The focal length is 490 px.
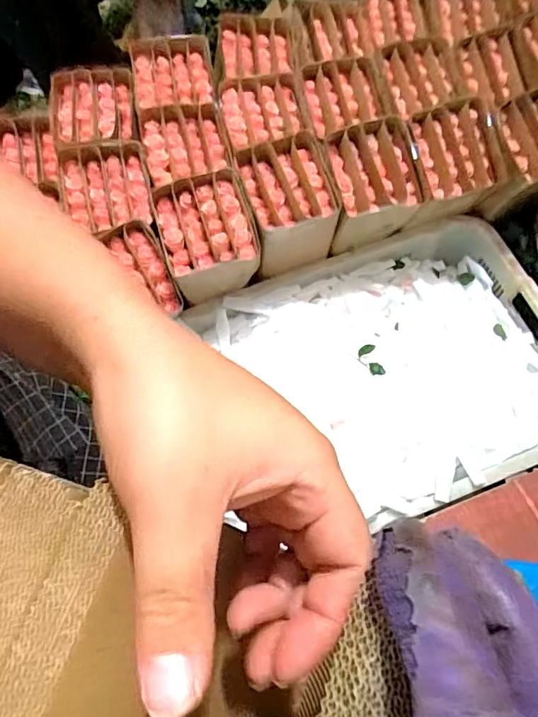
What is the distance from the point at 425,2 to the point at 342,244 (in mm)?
501

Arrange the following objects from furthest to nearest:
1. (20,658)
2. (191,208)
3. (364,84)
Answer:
(364,84) > (191,208) > (20,658)

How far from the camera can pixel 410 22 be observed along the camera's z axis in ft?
3.176

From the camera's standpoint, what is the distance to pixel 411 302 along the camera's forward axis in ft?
3.070

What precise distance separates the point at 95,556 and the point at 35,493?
2.8 cm

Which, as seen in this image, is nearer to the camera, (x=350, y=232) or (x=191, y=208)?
(x=191, y=208)

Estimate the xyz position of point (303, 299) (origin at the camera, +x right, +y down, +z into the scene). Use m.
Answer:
(0.065, -0.112, 0.927)

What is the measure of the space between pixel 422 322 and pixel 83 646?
865mm

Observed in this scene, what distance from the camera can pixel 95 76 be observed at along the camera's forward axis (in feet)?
2.948

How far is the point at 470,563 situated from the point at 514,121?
3.009 ft

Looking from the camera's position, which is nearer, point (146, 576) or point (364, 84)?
point (146, 576)

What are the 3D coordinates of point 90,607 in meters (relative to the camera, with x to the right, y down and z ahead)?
(-0.052, 0.073, 0.143)

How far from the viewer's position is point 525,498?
0.338 metres

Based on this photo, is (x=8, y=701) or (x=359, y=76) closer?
(x=8, y=701)

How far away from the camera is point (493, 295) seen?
0.970 metres

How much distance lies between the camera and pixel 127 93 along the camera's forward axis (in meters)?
0.909

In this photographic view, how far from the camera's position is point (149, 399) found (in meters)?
0.140

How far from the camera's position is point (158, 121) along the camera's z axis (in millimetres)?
859

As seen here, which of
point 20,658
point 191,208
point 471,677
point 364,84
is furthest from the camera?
point 364,84

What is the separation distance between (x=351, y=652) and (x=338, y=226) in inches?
29.63

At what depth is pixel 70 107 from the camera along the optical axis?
2.920ft

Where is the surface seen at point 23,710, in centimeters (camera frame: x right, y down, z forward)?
(-6.7, 9.6, 13.3)
